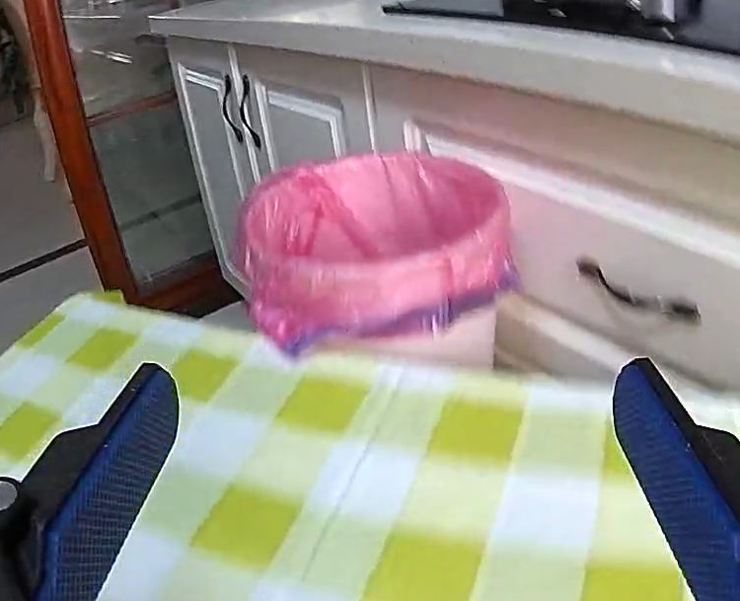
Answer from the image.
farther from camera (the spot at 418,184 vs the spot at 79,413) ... spot at 418,184
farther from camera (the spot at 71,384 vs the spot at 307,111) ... spot at 307,111
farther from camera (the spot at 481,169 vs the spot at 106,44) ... spot at 106,44
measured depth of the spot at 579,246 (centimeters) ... 54
